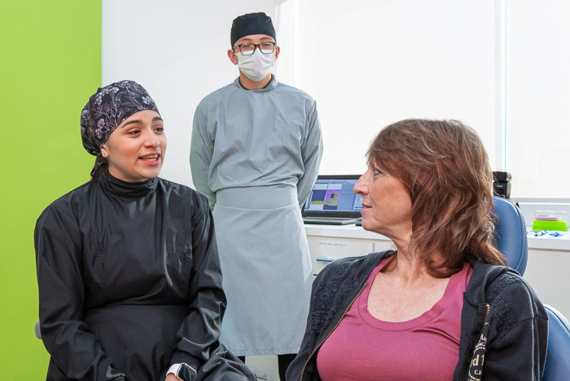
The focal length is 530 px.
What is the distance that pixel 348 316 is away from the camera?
3.94 ft

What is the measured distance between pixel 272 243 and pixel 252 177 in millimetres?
288

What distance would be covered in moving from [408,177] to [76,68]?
188cm

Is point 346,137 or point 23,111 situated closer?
point 23,111

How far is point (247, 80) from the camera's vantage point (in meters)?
2.35

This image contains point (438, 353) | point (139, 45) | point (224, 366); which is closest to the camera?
point (438, 353)

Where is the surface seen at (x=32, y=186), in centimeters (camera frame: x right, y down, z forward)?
(-111, -2, 235)

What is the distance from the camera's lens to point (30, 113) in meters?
2.34

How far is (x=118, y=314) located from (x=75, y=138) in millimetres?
1244

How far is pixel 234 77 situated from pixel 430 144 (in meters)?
2.27

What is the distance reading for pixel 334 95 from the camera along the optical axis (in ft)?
11.7

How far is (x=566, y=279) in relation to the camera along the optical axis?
196 cm

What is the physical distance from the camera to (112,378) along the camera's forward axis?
54.1 inches

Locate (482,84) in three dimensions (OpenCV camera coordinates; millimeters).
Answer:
(1073, -575, 2900)

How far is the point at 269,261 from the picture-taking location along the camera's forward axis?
223 cm

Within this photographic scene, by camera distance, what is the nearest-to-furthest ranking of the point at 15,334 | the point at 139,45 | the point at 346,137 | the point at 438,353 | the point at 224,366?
the point at 438,353
the point at 224,366
the point at 15,334
the point at 139,45
the point at 346,137

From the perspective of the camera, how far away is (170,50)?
292 cm

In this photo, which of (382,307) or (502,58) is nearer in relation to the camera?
(382,307)

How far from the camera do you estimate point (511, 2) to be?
2793 mm

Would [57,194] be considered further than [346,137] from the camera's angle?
No

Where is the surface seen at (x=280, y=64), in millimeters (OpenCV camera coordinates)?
(-30, -859, 3633)

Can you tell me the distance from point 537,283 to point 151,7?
2.28m

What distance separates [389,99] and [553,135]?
3.21ft
